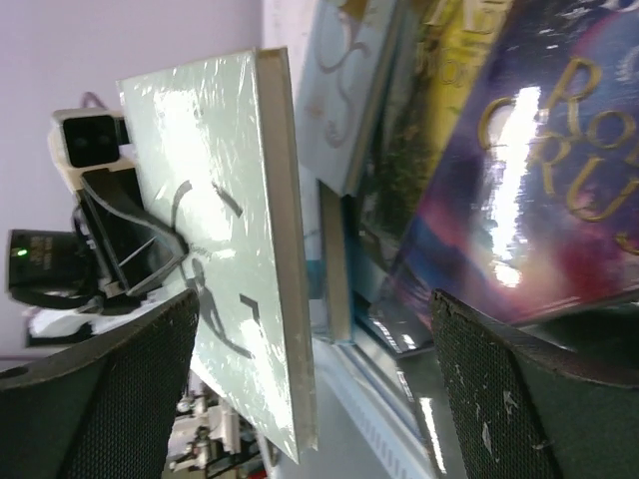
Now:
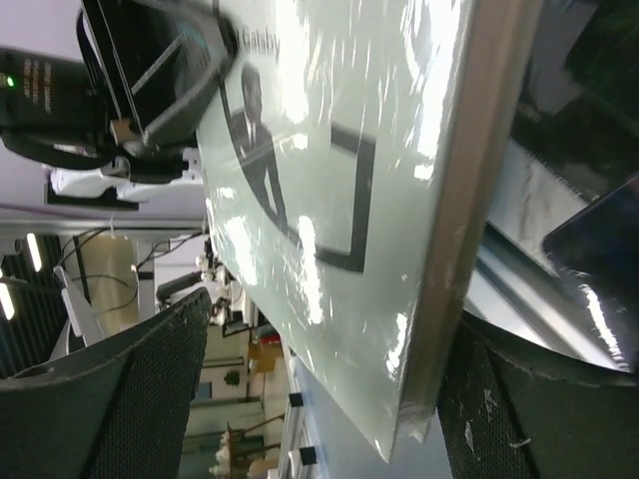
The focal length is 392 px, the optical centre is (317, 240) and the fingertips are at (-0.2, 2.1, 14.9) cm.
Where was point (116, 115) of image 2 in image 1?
[104, 275]
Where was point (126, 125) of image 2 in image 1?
[115, 284]
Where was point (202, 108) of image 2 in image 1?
[167, 274]
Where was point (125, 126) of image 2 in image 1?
[114, 285]
